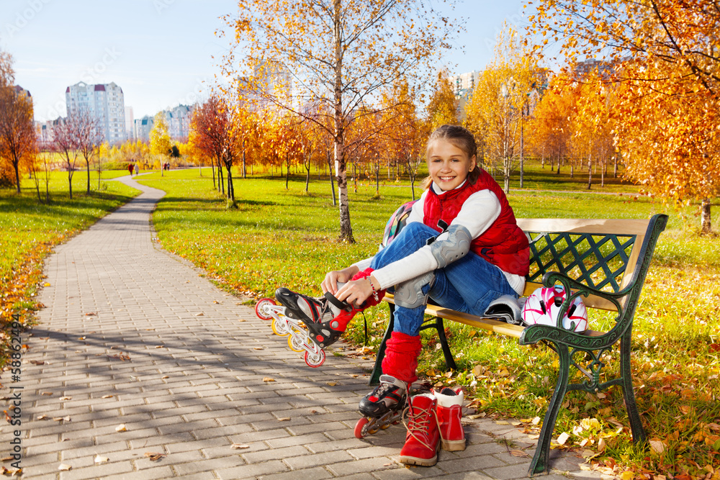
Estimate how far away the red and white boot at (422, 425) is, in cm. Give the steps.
Opposite edges: (427, 394), (417, 465)
Real size ≈ 37.0 cm
Size in the image = √((427 − 417)² + (465 − 394)²) = 72 px
Focal length ≈ 520 px
Depth = focal length × real size / size in the image = 520 × 37.0 / 72 = 267.2 cm
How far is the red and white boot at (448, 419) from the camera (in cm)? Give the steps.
Opposite edges: (448, 387), (453, 450)
Real size ≈ 34.0 cm
Size in the image = √((453 − 448)² + (450 − 387)²) = 63 px
Depth = focal length × real size / size in the image = 520 × 34.0 / 63 = 280.6 cm
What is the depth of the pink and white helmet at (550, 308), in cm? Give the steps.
Opposite edges: (521, 308), (587, 318)
Real size ≈ 34.9 cm
Size in the image = √((587 − 521)² + (318 − 308)²) = 67 px
Depth = focal length × real size / size in the image = 520 × 34.9 / 67 = 270.9 cm
